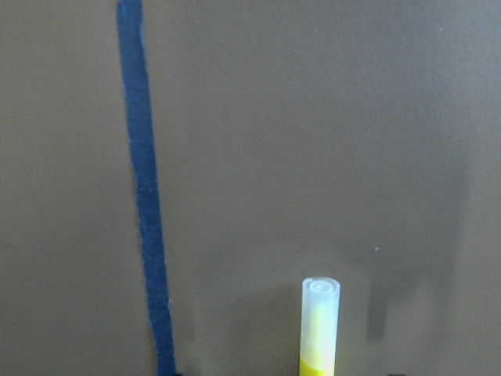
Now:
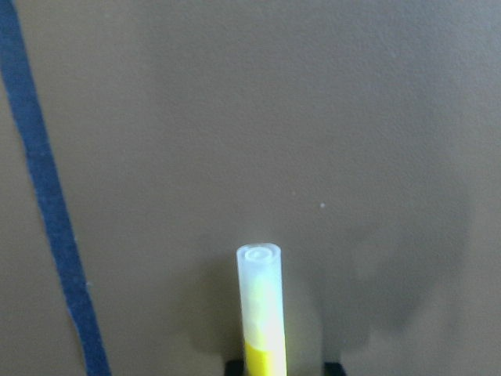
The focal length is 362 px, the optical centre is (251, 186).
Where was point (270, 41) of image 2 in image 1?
[348, 114]
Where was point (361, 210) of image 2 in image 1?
[408, 255]
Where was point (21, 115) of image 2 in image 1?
[137, 158]
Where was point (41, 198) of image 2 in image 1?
[142, 226]
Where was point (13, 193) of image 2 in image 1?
[120, 220]
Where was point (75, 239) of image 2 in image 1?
[165, 262]
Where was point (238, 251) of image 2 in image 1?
[304, 281]
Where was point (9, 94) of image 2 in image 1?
[130, 140]
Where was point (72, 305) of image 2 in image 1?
[153, 319]
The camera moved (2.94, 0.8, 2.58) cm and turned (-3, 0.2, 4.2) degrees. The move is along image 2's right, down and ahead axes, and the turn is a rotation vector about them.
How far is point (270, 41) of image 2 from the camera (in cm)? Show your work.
Same point in image 1: (348, 114)
Lens distortion: small
Without the rotation = (348, 114) rotated by (3, -0.2, -4.2) degrees = (342, 87)
Disparity in x = 342 - 270 = 72 px
Pixels from centre = 342 - 251 = 91 px
Depth = (focal length * move right - pixels from centre * move ahead) / disparity = (362 * 2.94 - 91 * 2.58) / 72 = (1064.28 - 234.78) / 72 = 829.5 / 72 = 11.5 cm
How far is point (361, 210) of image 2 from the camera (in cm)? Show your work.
Same point in image 1: (408, 255)
Lens distortion: small
Without the rotation = (408, 255) rotated by (3, -0.2, -4.2) degrees = (409, 224)
Disparity in x = 409 - 361 = 48 px
Pixels from centre = 409 - 251 = 158 px
Depth = (focal length * move right - pixels from centre * move ahead) / disparity = (362 * 2.94 - 158 * 2.58) / 48 = (1064.28 - 407.64) / 48 = 656.64 / 48 = 13.7 cm
